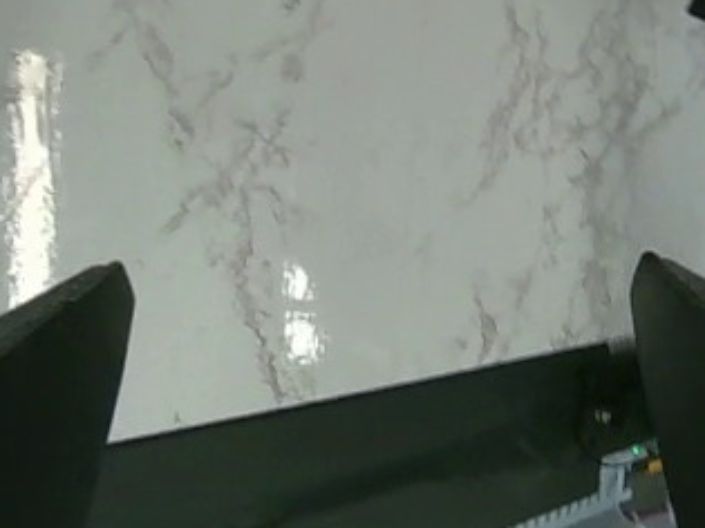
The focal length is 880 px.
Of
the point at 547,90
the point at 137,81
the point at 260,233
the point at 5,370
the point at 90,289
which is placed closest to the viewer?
the point at 5,370

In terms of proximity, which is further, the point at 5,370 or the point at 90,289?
the point at 90,289

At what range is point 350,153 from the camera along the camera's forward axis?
0.43 metres

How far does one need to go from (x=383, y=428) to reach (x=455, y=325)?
0.07m

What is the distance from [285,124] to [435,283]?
137 millimetres

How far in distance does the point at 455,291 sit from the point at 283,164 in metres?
0.14

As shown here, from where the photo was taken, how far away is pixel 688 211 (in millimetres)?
623

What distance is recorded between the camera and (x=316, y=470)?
0.47 m

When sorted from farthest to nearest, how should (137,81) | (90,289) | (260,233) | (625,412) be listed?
(625,412)
(260,233)
(137,81)
(90,289)

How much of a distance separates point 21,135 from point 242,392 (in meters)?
0.16

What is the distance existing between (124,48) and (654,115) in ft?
1.21

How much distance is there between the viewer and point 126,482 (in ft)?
1.33

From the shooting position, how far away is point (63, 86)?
1.127 feet

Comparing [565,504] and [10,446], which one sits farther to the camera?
[565,504]

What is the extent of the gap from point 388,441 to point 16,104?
270 mm

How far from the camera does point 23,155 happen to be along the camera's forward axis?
0.34m

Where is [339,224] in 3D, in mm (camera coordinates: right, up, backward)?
(-6, 20, -441)

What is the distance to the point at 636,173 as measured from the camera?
578mm

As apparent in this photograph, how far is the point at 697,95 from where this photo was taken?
597 millimetres

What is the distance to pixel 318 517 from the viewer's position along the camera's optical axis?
478 mm

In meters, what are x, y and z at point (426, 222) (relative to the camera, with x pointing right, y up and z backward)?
(0.040, 0.023, -0.476)

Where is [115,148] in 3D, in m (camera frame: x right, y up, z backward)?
(-0.098, 0.048, -0.363)

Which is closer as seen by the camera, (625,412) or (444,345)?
(444,345)
